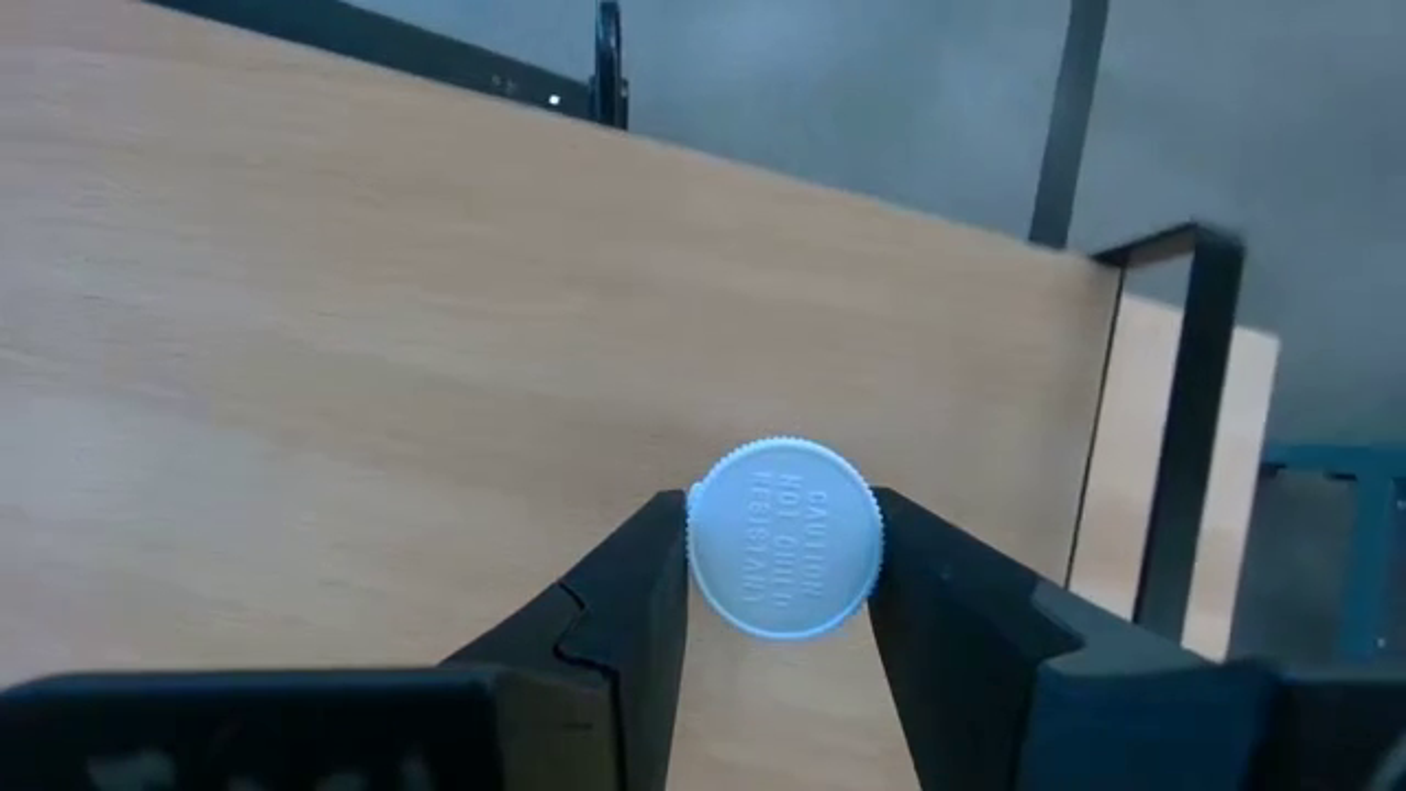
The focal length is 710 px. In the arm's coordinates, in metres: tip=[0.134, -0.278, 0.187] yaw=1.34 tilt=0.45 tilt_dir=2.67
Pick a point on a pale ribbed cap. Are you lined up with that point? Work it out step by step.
Pale ribbed cap: at (785, 539)
Spot straight below the gripper: (784, 517)
Offset right in the image ≈ -0.004 m
Offset up in the image ≈ -0.001 m
Image right, in the arm's axes = (cos(yaw), sin(yaw)) = (cos(1.34), sin(1.34)) = (0.229, 0.973)
Image up, in the arm's axes = (-sin(yaw), cos(yaw)) = (-0.973, 0.229)
Move = offset right × image right + offset up × image up = -0.004 × (0.229, 0.973) + (-0.001) × (-0.973, 0.229) = (0.000, -0.004) m
Goal = tip + move = (0.134, -0.278) + (0.000, -0.004) = (0.134, -0.282) m
Length of the move = √(0.000² + (-0.004)²) = 0.004 m
Lined up (within 0.02 m)? 0.004 < 0.02, so yes
